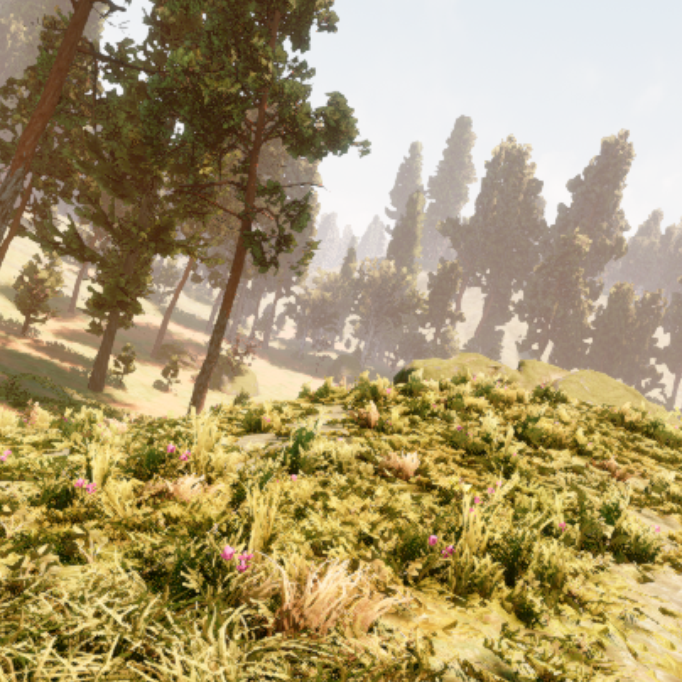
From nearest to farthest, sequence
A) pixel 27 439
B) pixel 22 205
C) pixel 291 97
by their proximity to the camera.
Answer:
1. pixel 27 439
2. pixel 291 97
3. pixel 22 205

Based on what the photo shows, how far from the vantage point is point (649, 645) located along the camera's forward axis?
230 cm

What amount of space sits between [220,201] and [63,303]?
25857 mm

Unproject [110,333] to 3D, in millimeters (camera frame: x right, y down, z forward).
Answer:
(-16175, -365, 39639)

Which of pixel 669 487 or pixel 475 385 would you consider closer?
pixel 669 487

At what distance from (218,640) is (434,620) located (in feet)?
3.07

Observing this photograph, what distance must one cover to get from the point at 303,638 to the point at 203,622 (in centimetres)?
28

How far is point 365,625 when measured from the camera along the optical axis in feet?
5.68

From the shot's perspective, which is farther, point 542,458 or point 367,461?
point 542,458

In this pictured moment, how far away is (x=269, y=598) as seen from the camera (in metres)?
1.70

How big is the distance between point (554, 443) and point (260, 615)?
6.00 metres

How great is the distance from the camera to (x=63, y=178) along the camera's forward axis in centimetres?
4310

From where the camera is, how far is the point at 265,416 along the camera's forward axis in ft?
25.0

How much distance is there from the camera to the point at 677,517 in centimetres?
508

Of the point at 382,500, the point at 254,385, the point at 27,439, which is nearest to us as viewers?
the point at 382,500

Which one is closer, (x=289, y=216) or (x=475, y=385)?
(x=475, y=385)

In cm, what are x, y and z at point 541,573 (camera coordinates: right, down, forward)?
(99, 115, 253)

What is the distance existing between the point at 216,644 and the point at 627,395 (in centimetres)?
1624

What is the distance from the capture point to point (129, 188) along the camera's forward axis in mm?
38333

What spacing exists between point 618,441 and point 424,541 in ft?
20.1

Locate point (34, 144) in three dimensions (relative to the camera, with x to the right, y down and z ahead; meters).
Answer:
(-15.68, -10.01, 29.69)

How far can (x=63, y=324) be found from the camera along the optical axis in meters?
66.6

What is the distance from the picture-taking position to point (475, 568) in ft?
8.34
